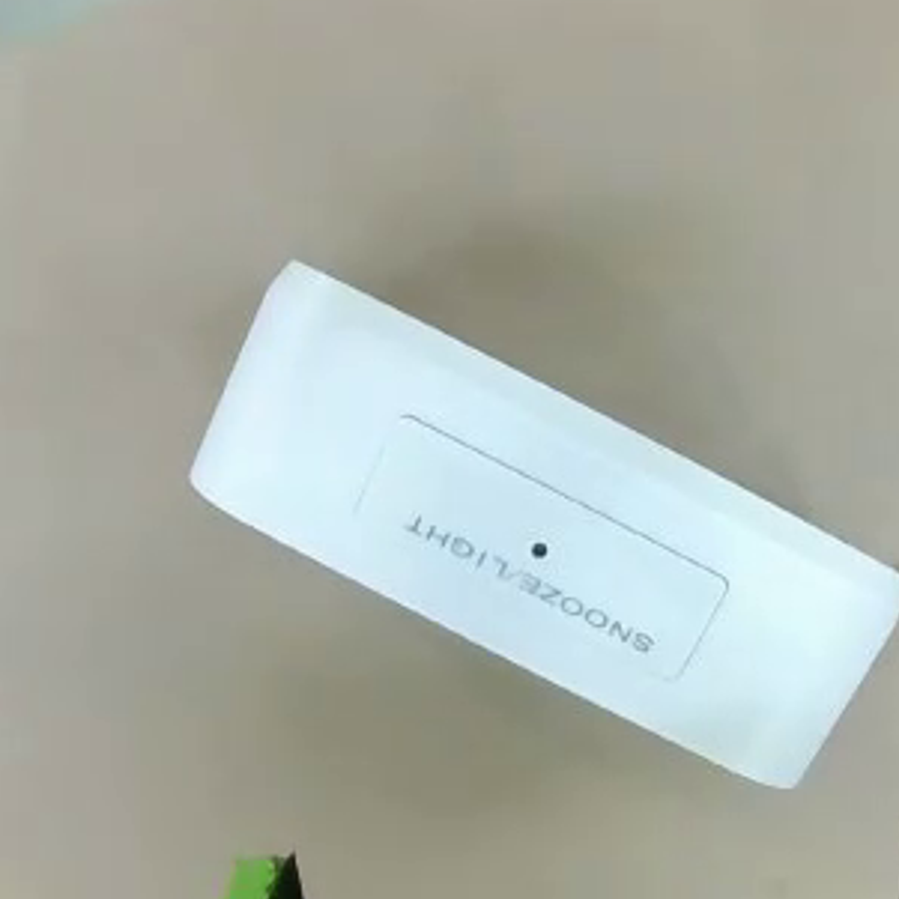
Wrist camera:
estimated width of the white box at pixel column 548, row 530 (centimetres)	5
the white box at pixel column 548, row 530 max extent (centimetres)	13
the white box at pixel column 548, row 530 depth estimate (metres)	0.19
